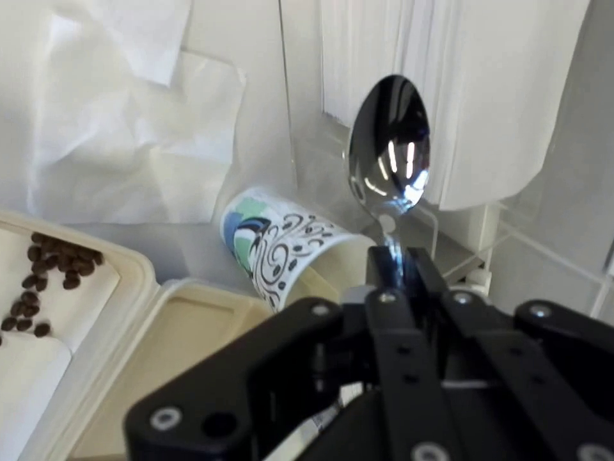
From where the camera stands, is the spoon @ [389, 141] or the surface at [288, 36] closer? The spoon @ [389, 141]
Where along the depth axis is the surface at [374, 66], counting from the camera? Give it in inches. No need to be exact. 12 inches
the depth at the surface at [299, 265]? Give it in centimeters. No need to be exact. 29 centimeters
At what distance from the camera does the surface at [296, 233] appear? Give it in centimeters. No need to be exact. 31 centimeters
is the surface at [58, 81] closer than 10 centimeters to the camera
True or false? False
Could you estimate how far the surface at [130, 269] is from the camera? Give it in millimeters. 314 millimeters
